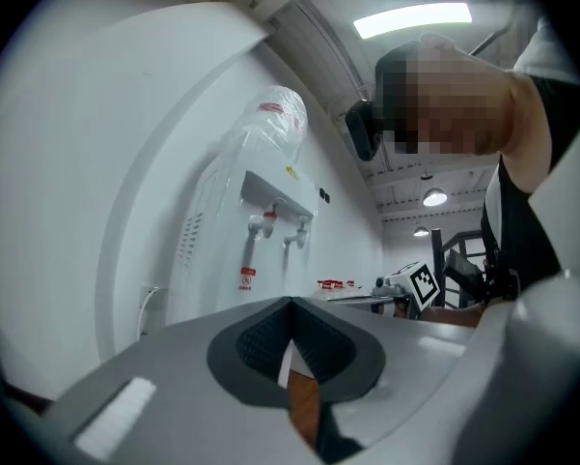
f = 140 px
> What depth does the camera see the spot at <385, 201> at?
~465.0 cm.
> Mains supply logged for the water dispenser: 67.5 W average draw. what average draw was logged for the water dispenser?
67.5 W
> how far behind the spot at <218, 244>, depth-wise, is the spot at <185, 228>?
~12.8 cm.
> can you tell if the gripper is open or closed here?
Not for certain, the angle makes it hard to tell whether the jaws meet.
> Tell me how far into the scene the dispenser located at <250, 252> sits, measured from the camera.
~28.9 cm.
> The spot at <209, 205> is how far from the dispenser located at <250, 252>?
~12.2 cm.
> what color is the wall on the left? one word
White
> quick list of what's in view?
A water dispenser with a plastic-wrapped bottle on top, a person leaning in, ceiling lights, a black-and-white square marker and dark textured gripper pads.
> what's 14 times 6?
It's 84
